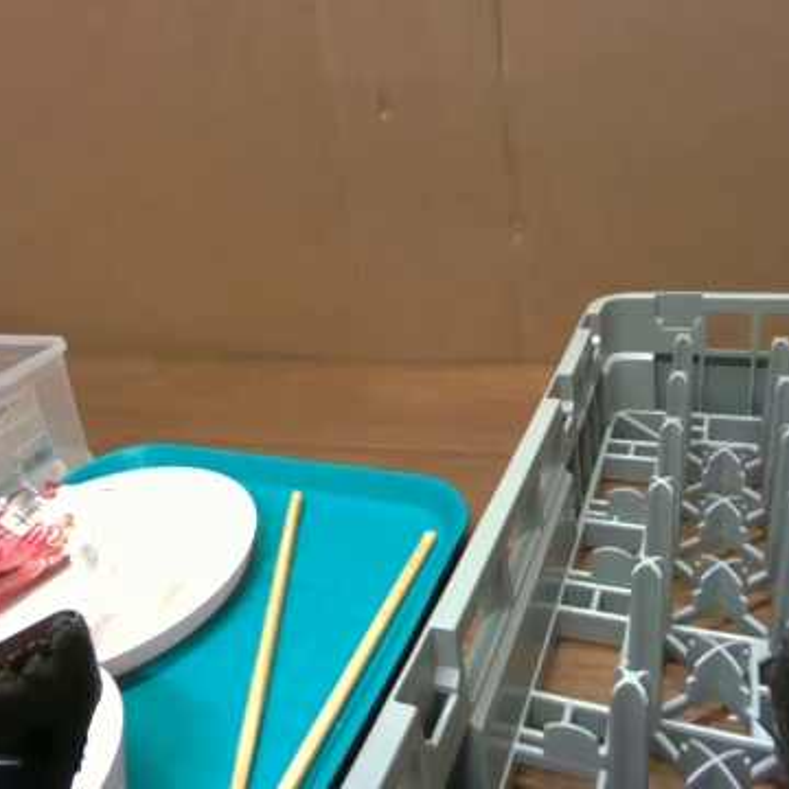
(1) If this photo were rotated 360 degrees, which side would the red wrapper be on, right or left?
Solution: Left
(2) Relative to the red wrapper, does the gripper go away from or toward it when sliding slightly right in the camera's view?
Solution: Away from
